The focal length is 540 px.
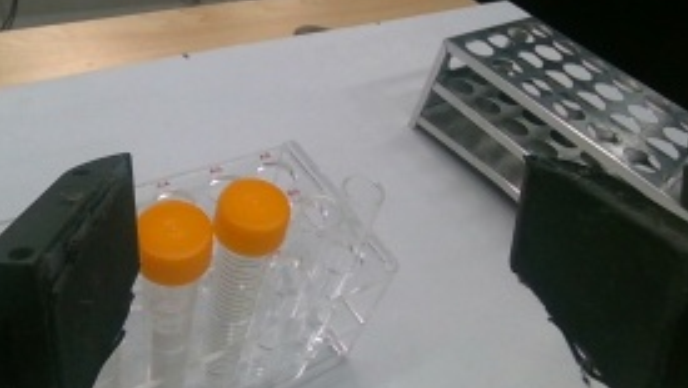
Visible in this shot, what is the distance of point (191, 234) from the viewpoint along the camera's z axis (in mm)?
137

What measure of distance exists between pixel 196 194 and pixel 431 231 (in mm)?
170

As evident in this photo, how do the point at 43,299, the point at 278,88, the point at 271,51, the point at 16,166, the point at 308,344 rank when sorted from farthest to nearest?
the point at 271,51 > the point at 278,88 > the point at 16,166 > the point at 308,344 > the point at 43,299

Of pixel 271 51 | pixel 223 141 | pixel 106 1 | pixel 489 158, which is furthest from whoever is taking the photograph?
pixel 106 1

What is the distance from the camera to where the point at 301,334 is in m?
0.235

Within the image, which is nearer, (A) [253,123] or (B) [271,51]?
(A) [253,123]

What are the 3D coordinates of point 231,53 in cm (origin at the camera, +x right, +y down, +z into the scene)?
(-8.9, -11.1, 41.9)

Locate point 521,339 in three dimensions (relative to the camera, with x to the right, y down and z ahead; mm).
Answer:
(92, 76, 302)

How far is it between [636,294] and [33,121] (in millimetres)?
334

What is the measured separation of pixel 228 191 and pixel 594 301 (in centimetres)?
9.5

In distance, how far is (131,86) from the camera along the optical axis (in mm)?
360

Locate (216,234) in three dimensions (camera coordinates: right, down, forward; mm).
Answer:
(-36, 11, 150)

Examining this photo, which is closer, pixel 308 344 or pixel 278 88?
pixel 308 344

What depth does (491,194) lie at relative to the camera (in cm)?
38.1

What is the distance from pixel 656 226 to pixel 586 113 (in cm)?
28.4

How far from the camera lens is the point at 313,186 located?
23.5cm

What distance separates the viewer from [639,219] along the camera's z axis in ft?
0.259

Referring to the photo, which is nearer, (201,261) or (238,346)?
(201,261)

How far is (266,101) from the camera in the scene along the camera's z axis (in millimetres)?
388

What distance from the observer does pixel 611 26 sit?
107.7 cm

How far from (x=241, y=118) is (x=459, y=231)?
16.0cm

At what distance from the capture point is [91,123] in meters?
0.325

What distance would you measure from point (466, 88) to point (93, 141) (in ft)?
0.819
